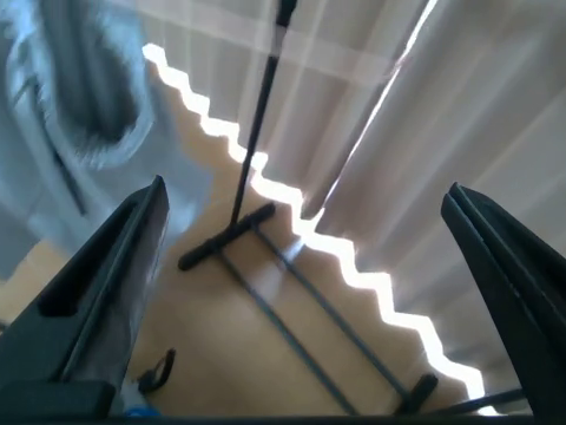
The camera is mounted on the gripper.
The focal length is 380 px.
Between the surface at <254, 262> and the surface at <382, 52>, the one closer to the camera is the surface at <382, 52>.
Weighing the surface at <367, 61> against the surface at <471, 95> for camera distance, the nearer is the surface at <471, 95>.
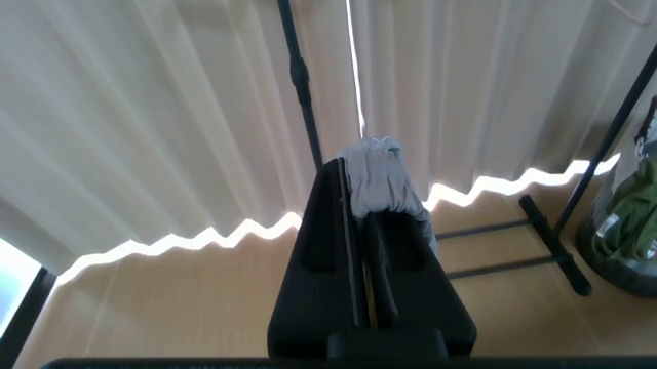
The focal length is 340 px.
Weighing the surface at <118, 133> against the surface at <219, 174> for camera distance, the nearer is the surface at <118, 133>.
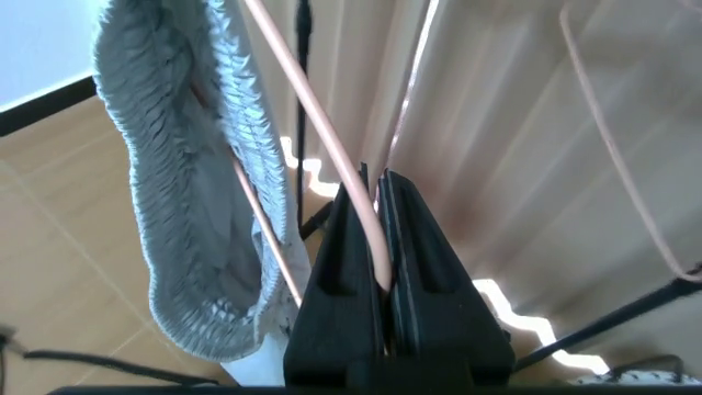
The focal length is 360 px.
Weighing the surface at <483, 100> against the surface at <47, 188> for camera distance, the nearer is the surface at <483, 100>.
